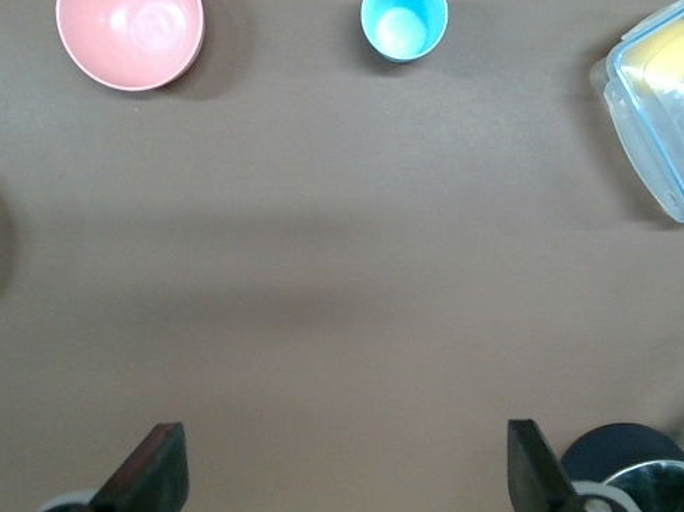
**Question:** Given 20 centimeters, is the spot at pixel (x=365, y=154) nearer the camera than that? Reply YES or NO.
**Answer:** NO

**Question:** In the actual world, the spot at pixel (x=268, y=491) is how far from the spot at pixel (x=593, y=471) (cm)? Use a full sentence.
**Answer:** The direct distance between the spot at pixel (x=268, y=491) and the spot at pixel (x=593, y=471) works out to 35.9 centimeters.

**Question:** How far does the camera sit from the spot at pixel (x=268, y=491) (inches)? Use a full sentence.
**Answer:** Along the camera's viewing axis, the spot at pixel (x=268, y=491) is 25.4 inches out.

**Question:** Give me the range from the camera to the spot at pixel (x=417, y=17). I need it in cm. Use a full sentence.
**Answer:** The distance between the lens and the spot at pixel (x=417, y=17) is 53.0 centimeters.

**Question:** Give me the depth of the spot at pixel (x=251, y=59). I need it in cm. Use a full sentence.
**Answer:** In this image, the depth of the spot at pixel (x=251, y=59) is roughly 55.7 centimeters.

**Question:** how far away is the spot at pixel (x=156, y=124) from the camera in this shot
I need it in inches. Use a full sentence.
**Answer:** In this image, the depth of the spot at pixel (x=156, y=124) is roughly 22.7 inches.

